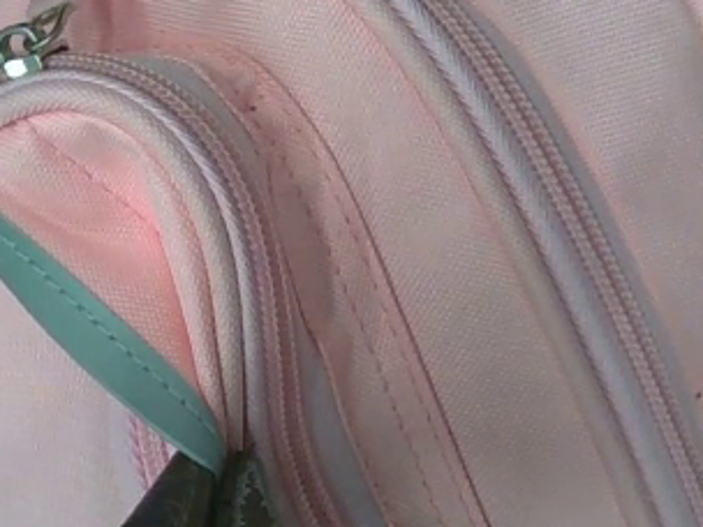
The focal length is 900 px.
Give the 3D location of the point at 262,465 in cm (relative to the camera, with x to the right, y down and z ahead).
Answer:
(-1.4, 3.1, 13.7)

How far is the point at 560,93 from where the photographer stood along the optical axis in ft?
0.524

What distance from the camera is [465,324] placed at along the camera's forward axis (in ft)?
0.508

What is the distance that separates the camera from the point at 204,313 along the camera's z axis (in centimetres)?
13.8

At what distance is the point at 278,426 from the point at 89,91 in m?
0.061

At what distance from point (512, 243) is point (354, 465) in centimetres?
4.6

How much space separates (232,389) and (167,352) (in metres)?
0.012

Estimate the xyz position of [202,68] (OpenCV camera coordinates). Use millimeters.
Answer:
(-27, -35, 160)

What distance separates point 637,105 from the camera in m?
0.161

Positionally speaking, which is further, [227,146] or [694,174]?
[694,174]

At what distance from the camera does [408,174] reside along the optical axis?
157 millimetres

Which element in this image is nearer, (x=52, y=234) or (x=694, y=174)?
(x=52, y=234)

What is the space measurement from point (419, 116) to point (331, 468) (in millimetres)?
61

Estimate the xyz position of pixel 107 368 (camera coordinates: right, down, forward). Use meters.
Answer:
(-0.038, 0.016, 0.137)

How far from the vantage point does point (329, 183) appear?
159 millimetres

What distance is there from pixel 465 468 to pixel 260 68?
0.079 metres

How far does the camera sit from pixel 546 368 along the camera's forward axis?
0.507 feet

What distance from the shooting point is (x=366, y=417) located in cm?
15.4

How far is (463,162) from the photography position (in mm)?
154
